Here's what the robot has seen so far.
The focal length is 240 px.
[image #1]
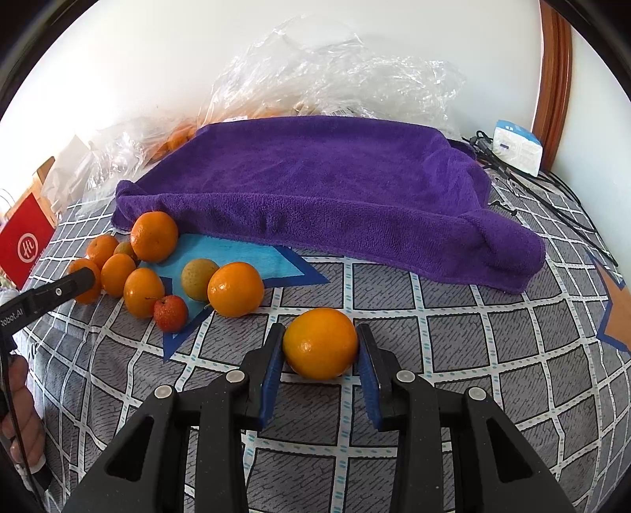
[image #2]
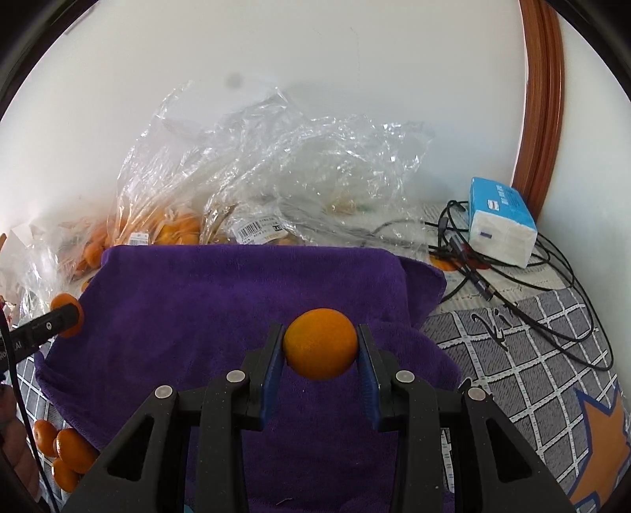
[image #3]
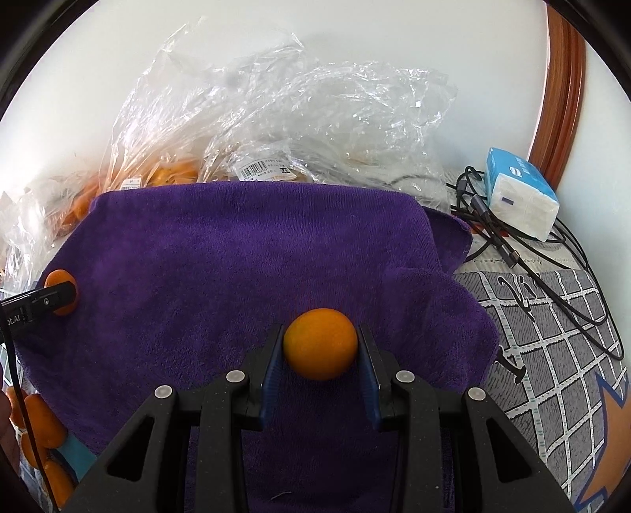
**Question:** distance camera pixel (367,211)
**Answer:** 0.174 m

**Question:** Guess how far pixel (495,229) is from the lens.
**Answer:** 0.195 m

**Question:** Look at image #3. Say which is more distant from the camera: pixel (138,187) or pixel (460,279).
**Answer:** Pixel (138,187)

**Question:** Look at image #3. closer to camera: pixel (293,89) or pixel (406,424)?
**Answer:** Pixel (406,424)

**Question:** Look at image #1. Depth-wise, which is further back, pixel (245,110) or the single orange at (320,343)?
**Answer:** Pixel (245,110)

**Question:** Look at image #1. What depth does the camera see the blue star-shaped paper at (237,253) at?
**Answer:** 0.171 m

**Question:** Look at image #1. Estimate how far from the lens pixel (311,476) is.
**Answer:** 0.078 m

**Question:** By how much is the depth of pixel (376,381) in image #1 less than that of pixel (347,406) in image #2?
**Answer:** 0.066 m

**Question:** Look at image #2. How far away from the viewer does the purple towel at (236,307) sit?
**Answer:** 0.206 m

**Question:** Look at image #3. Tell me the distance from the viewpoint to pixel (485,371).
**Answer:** 0.093 m

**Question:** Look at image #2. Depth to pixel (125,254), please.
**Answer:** 0.227 m

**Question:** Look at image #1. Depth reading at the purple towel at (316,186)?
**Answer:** 0.215 m

